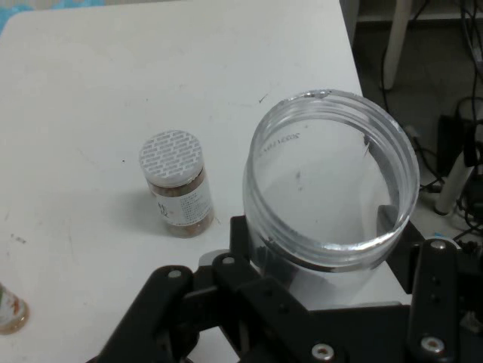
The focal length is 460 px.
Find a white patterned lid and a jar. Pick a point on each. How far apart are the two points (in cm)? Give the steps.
White patterned lid: pixel (170, 156), depth ≈ 45.7 cm
Jar: pixel (333, 135), depth ≈ 19.2 cm
Difference in the image plane ≈ 11.1 cm
Depth difference = 45.7 - 19.2 = 26.5 cm
Straight-line distance = sqrt(difference in the image plane^2 + depth difference^2) = sqrt(11.1^2 + 26.5^2) = 28.7 cm
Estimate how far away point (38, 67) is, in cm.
73.5
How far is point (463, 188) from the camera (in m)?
1.07
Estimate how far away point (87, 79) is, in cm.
71.2
